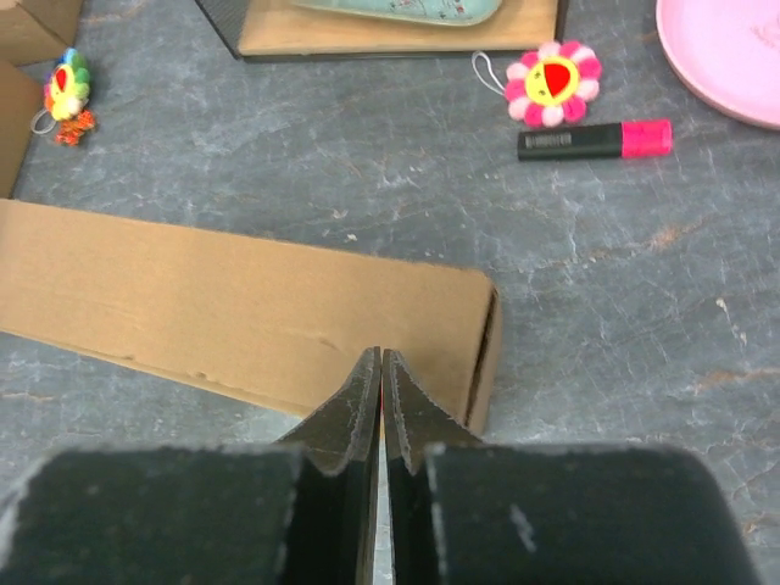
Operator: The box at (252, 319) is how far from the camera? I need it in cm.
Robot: Depth: 18 cm.
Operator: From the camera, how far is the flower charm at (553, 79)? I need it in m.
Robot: Looks like 0.36 m.
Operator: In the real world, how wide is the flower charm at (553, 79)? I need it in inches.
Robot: 3 in, roughly.
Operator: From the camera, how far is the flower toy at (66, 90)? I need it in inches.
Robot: Close to 19 in.
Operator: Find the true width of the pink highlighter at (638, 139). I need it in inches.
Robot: Maybe 1 in.
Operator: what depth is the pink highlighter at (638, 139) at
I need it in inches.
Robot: It's roughly 13 in from the lens.
